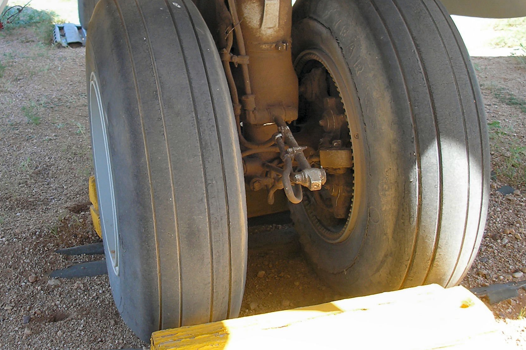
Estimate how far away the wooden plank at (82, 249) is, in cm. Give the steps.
Edges: (56, 251), (103, 248)
True size ≈ 19.6 cm
Apparent size = √((103 - 56)² + (251 - 248)²) = 47 px
Focal length ≈ 540 px
Depth = focal length × true size / apparent size = 540 × 19.6 / 47 = 225.2 cm
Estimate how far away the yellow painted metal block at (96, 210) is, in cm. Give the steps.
Edges: (91, 176), (98, 236)
True size ≈ 23.3 cm
Apparent size = √((98 - 91)² + (236 - 176)²) = 60 px
Depth = focal length × true size / apparent size = 540 × 23.3 / 60 = 209.7 cm
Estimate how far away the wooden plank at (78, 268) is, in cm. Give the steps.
Edges: (49, 275), (106, 267)
True size ≈ 22.4 cm
Apparent size = √((106 - 49)² + (275 - 267)²) = 58 px
Depth = focal length × true size / apparent size = 540 × 22.4 / 58 = 208.6 cm
